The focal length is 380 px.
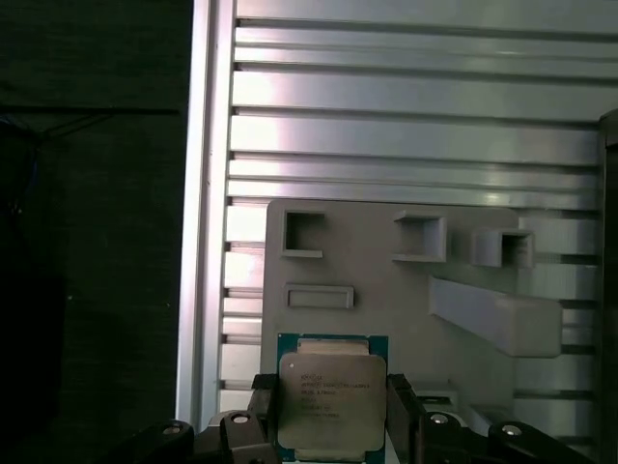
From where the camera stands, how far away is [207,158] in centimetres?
33.7

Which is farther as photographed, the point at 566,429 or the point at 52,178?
the point at 52,178

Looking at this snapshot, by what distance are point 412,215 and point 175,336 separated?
3.363ft

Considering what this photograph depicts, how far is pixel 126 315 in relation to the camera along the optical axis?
1139 mm

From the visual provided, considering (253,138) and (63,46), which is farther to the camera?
(63,46)

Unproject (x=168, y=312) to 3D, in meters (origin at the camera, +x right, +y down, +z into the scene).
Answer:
(-0.415, 0.230, 1.144)

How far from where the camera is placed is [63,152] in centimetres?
116.1

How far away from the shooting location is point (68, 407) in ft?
3.721

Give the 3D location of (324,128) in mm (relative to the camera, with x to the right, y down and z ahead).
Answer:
(16, -95, 337)

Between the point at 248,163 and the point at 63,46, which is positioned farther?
the point at 63,46

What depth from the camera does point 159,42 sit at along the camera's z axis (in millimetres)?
1177

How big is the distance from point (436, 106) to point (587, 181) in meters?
0.150

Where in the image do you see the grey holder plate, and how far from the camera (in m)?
(386, 291), 0.326 m

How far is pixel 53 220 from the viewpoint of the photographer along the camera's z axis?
115.1cm

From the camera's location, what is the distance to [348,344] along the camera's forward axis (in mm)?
160

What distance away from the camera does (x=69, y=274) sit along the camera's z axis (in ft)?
3.753

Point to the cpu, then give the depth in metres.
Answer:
(330, 396), 0.150 metres

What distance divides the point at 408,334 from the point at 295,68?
253mm

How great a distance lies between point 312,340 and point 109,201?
117.1cm
